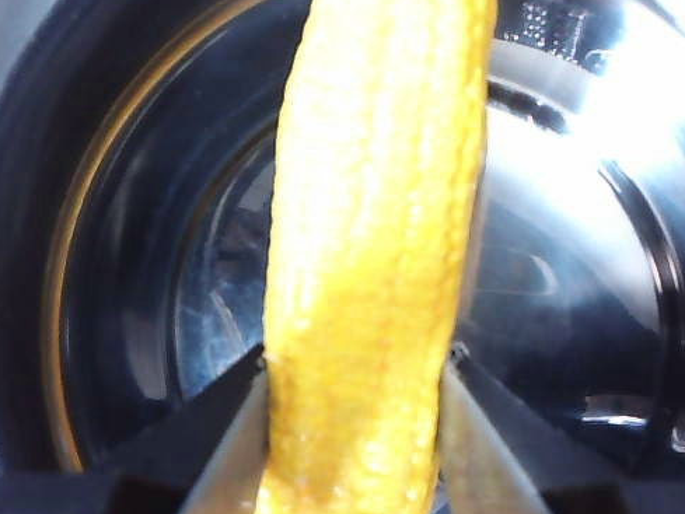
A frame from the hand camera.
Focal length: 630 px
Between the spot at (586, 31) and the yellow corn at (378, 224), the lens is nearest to the yellow corn at (378, 224).
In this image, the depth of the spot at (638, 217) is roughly 16 centimetres.
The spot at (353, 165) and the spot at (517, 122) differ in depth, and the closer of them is the spot at (353, 165).
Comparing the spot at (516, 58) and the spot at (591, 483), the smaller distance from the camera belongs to the spot at (591, 483).
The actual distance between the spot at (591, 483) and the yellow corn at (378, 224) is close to 5 centimetres.
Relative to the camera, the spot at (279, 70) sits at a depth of 17 centimetres.
